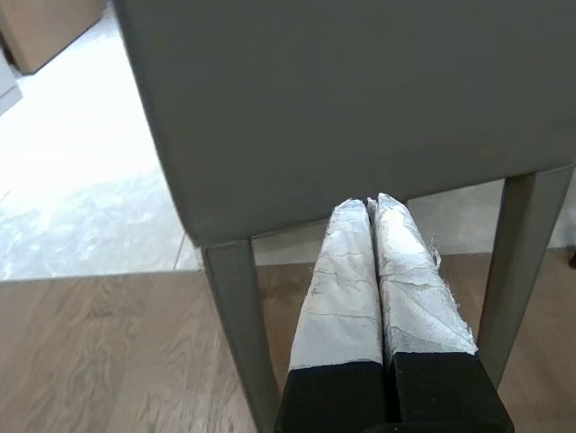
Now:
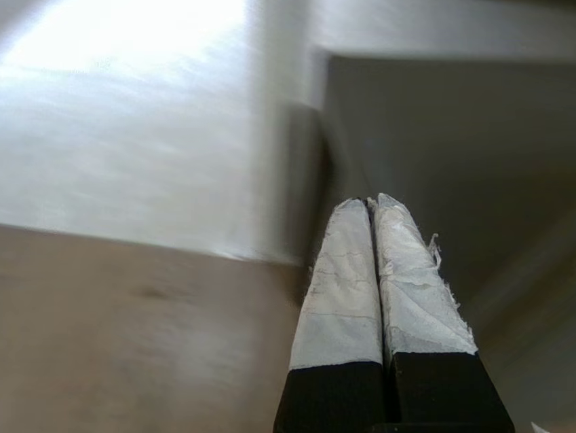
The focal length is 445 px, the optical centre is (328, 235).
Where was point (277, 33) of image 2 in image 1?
hidden
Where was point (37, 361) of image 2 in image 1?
out of view
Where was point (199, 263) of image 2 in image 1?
[144, 282]
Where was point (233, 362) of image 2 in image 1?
[178, 357]
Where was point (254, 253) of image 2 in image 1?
[198, 271]
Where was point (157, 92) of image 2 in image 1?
[104, 157]
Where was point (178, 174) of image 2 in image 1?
[123, 216]
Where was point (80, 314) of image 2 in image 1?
[34, 343]
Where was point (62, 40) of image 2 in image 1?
[18, 133]
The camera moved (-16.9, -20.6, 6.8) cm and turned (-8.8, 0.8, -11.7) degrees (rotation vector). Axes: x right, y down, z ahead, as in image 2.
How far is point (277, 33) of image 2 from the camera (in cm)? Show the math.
Same point in image 1: hidden, so can't triangulate
Depth ≈ 169.1 cm
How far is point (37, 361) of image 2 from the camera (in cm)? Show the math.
Same point in image 1: out of view, so can't triangulate
Depth ≈ 82.3 cm
